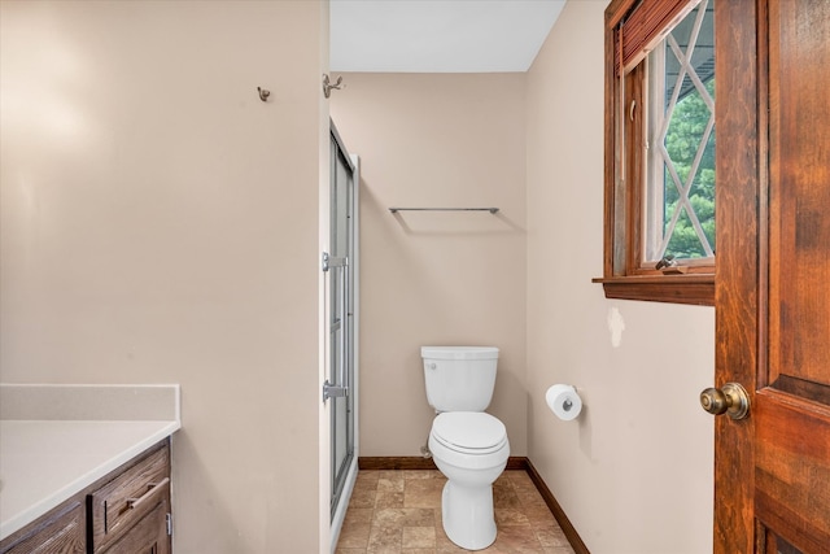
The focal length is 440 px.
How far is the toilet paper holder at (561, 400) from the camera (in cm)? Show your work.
Edges: (546, 402), (582, 402)
Actual size ≈ 15.1 cm
Size in the image = 582 - 546 = 36 px
Distance from the camera = focal length × actual size / size in the image = 440 × 15.1 / 36 = 184.6 cm
